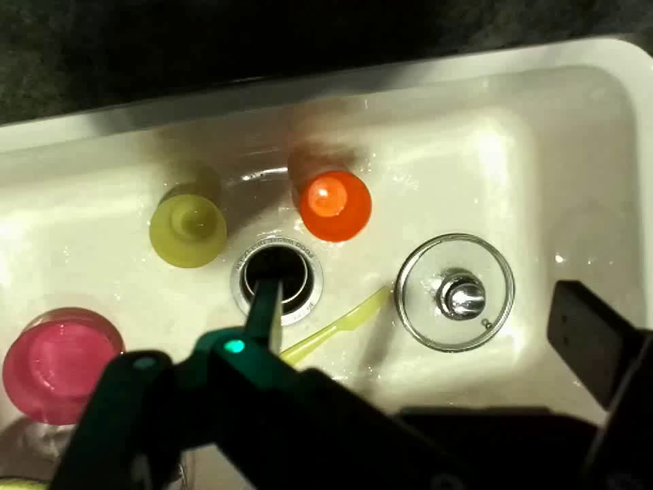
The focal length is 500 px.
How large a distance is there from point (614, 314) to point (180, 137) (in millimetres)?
512

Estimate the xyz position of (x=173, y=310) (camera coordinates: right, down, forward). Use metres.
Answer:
(-0.186, 0.079, 0.601)

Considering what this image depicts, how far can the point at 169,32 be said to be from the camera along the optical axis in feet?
1.138

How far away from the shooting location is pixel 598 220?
1.716ft

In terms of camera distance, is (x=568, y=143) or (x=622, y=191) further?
(x=568, y=143)

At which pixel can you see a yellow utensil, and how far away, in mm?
(349, 322), 634 mm

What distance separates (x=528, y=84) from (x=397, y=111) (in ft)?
0.454

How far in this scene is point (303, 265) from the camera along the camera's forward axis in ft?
2.030

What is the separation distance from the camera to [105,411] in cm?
9.3

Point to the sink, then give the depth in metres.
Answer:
[561, 58], 0.400 metres

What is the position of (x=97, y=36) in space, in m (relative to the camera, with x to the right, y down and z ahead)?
(-0.156, -0.143, 0.340)

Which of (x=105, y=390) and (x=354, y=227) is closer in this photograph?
(x=105, y=390)

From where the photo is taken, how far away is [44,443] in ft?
1.913

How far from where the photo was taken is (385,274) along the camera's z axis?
0.632 m

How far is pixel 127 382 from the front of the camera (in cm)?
10.1

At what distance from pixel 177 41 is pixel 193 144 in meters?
0.225

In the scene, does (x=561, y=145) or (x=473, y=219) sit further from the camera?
(x=473, y=219)

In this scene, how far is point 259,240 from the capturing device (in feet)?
1.976

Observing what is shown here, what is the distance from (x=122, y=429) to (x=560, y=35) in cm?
42.0
